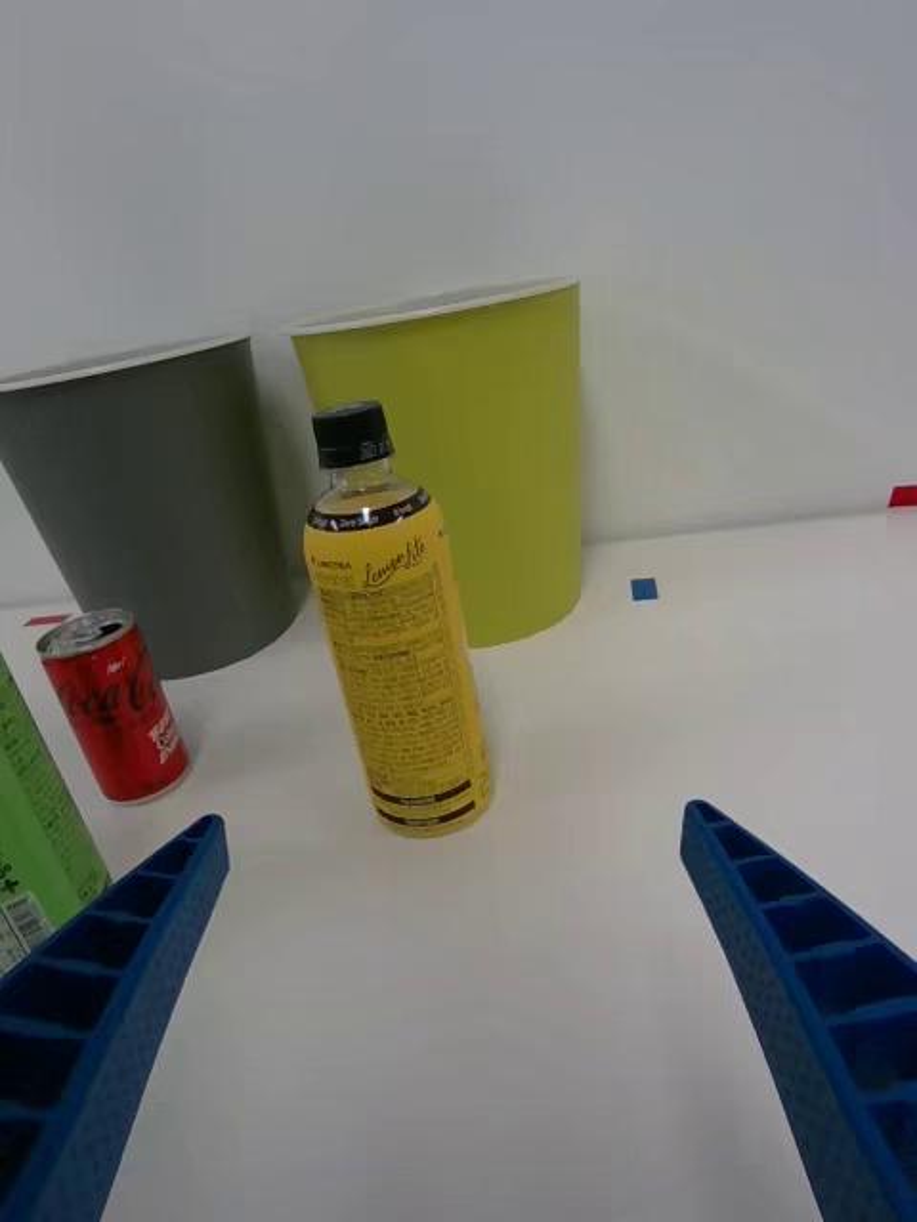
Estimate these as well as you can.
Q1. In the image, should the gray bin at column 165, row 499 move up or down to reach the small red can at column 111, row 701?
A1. Down

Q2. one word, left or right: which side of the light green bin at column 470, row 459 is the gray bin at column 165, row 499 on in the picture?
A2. Left

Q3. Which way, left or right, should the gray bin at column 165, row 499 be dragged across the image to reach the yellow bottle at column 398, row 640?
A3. Right

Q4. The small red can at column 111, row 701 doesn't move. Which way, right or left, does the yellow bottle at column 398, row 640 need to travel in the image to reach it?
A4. Left

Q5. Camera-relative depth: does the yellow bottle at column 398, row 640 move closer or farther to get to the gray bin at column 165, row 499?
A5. Farther

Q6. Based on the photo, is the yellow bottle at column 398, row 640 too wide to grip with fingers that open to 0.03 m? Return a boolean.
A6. True

